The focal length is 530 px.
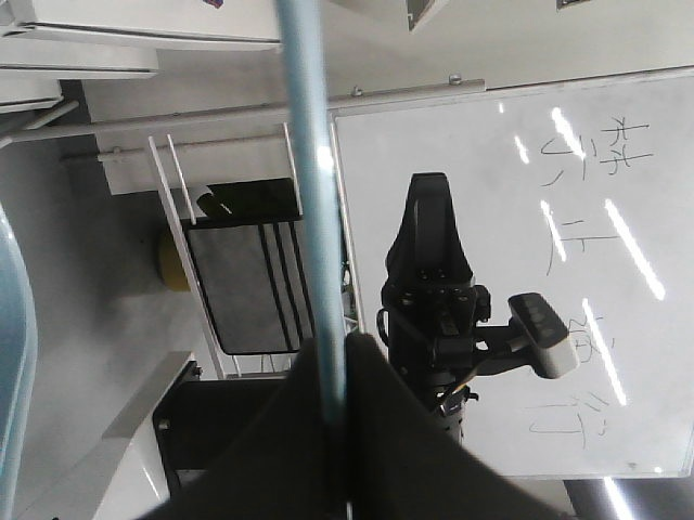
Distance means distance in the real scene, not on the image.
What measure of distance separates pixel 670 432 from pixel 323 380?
4.813 ft

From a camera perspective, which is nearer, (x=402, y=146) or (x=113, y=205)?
(x=402, y=146)

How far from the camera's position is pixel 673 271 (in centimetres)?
110.4

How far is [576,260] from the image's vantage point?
1.118 meters

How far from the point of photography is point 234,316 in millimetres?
1260

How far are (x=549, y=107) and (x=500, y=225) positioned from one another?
9.76 inches

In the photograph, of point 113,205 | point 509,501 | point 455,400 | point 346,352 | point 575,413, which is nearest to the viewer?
point 509,501

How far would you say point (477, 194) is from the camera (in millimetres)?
1089

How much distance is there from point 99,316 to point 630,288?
4.197 ft

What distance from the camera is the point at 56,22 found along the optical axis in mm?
365

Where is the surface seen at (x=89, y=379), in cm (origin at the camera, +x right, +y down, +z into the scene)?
(-62.2, 37.8, 138.3)

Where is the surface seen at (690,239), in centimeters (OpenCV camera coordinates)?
(71.5, 1.5, 107.6)

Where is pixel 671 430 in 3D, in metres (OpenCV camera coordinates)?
(0.789, 0.462, 1.246)

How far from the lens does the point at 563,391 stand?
48.66 inches

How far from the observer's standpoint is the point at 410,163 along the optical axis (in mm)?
1081

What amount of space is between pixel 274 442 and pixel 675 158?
116.8 centimetres

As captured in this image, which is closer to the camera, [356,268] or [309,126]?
[309,126]

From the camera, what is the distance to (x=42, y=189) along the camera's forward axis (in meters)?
1.236

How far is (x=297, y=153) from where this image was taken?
0.076 m

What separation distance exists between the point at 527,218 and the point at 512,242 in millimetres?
59

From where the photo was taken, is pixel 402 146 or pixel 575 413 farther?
pixel 575 413

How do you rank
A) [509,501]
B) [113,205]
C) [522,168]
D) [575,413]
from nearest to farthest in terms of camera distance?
1. [509,501]
2. [522,168]
3. [575,413]
4. [113,205]

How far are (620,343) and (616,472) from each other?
1.216ft
